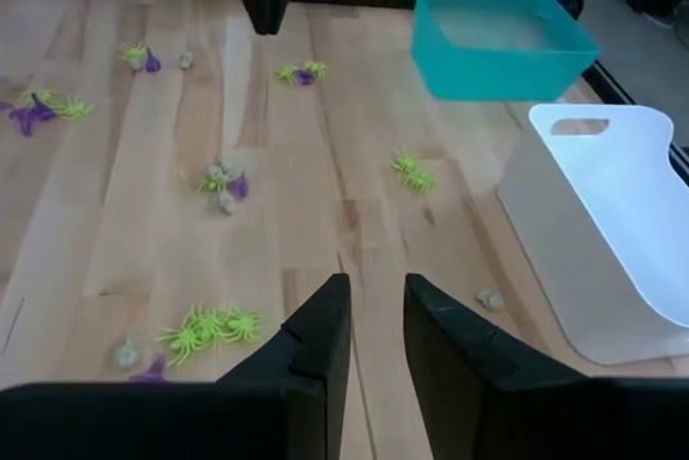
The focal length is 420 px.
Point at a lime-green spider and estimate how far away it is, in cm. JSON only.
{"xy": [313, 65], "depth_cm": 46.0}
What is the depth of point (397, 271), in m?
0.315
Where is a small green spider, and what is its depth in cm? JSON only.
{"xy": [241, 321], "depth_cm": 27.3}
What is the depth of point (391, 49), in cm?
51.1
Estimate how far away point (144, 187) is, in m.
0.330
